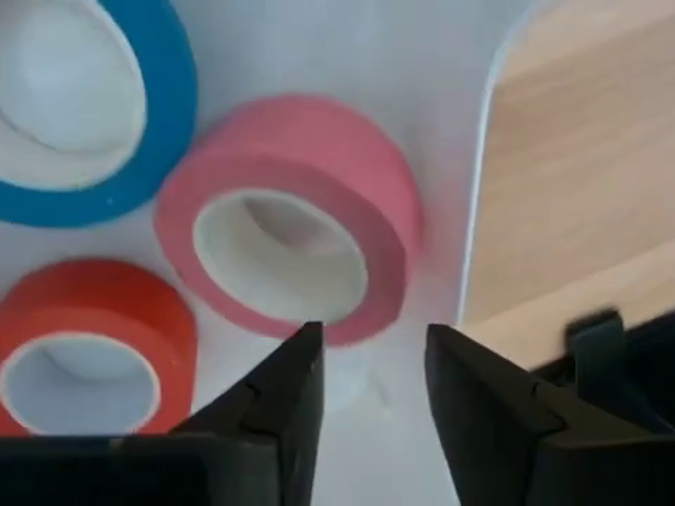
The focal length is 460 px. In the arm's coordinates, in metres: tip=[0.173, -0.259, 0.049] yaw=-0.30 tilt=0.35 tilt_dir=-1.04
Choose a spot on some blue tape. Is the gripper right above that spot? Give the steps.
Blue tape: pixel (37, 208)
Where the gripper would land: (360, 313)
Error right in the image ≈ -0.072 m
Error up in the image ≈ 0.029 m
Image right, in the arm's axes = (cos(yaw), sin(yaw)) = (cos(-0.30), sin(-0.30)) = (0.955, -0.296)
Image up, in the arm's axes = (-sin(yaw), cos(yaw)) = (0.296, 0.955)
Move = error right · image right + error up · image up = -0.072 · (0.955, -0.296) + 0.029 · (0.296, 0.955) = (-0.060, 0.049) m
Target = tip + move = (0.173, -0.259) + (-0.060, 0.049) = (0.113, -0.210) m
Length of the move = √((-0.060)² + 0.049²) = 0.077 m
Lined up (within 0.02 m)? 0.077 ≥ 0.02, so no
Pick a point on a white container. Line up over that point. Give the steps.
White container: pixel (402, 56)
Where the gripper would land: (360, 313)
Error right in the image ≈ 0.026 m
Error up in the image ≈ 0.053 m
Image right, in the arm's axes = (cos(yaw), sin(yaw)) = (cos(-0.30), sin(-0.30)) = (0.955, -0.296)
Image up, in the arm's axes = (-sin(yaw), cos(yaw)) = (0.296, 0.955)
Move = error right · image right + error up · image up = 0.026 · (0.955, -0.296) + 0.053 · (0.296, 0.955) = (0.041, 0.043) m
Target = tip + move = (0.173, -0.259) + (0.041, 0.043) = (0.214, -0.216) m
Length of the move = √(0.041² + 0.043²) = 0.059 m
Already lined up (within 0.02 m)? 0.059 ≥ 0.02, so no
